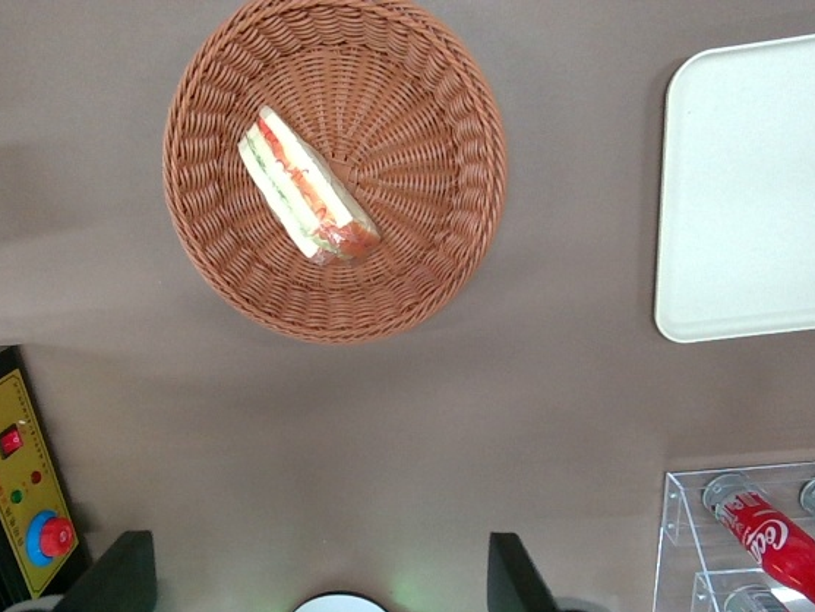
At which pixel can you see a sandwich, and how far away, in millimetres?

(308, 188), 439 millimeters

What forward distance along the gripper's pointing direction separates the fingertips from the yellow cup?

I don't see the yellow cup anywhere in the frame.

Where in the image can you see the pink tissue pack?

I can't see the pink tissue pack here.

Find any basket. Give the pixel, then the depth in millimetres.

(423, 220), 532 millimeters

